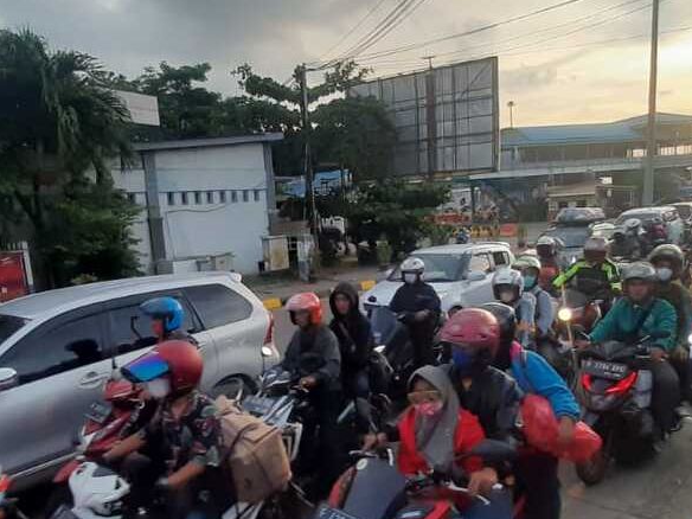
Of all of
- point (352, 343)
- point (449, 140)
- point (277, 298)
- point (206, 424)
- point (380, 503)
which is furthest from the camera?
point (449, 140)

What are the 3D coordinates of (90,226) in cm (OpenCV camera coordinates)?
(-570, -70, 1423)

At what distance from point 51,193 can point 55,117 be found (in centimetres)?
198

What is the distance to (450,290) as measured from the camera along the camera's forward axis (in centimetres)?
985

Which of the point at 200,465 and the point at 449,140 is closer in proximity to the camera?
the point at 200,465

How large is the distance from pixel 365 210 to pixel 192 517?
19.9 meters

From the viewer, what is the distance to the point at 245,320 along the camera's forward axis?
6.54 metres

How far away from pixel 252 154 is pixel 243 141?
625 mm

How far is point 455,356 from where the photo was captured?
317 centimetres

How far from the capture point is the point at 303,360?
4.88 m

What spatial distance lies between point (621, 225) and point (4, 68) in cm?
1513

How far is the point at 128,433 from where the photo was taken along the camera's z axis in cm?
350

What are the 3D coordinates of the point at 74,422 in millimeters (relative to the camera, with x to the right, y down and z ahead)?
(-2152, 1294, 4949)

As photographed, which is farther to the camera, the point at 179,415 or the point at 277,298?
the point at 277,298

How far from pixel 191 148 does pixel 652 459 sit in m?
17.7

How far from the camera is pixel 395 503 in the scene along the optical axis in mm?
2668

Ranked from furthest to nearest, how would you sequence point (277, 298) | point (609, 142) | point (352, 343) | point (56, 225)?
point (609, 142) → point (277, 298) → point (56, 225) → point (352, 343)

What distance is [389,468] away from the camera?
9.09ft

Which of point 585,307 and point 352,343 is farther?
point 585,307

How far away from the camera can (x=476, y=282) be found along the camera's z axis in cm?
1024

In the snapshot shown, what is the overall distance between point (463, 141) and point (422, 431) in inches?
935

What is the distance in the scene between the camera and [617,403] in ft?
16.3

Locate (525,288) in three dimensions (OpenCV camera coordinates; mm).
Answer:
(1976, 338, 7158)
